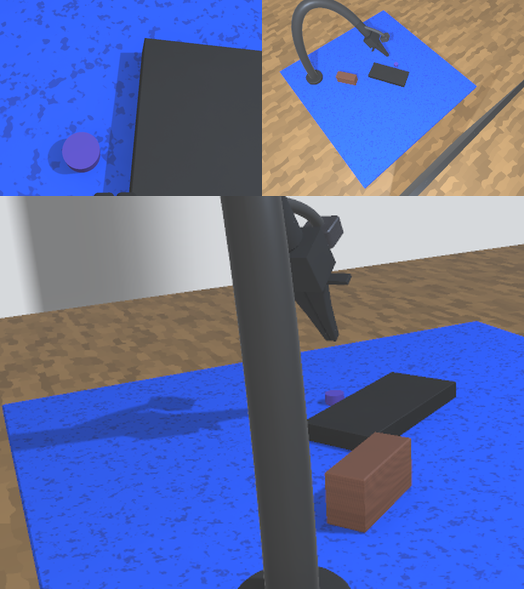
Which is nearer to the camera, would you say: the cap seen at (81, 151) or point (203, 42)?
cap seen at (81, 151)

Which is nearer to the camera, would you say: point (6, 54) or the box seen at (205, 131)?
box seen at (205, 131)

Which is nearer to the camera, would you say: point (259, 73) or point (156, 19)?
point (259, 73)

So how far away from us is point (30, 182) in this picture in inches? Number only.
8.2

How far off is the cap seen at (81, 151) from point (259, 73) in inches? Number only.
5.5

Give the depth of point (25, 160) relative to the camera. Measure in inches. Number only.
8.4

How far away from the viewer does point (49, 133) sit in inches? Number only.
8.7

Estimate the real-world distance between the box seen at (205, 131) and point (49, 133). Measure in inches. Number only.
4.3

